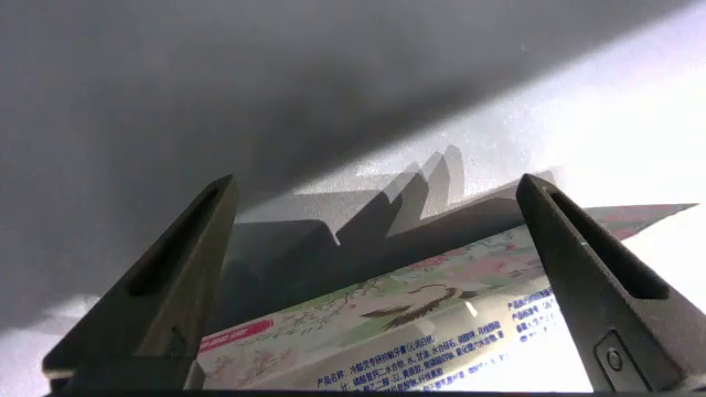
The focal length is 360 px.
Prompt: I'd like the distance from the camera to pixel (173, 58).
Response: 134 mm

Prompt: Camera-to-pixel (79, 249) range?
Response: 124 mm

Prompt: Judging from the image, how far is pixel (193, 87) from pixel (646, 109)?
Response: 211 mm

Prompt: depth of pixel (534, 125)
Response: 170 mm

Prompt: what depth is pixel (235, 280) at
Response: 141 mm

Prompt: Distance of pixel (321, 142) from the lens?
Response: 146 mm

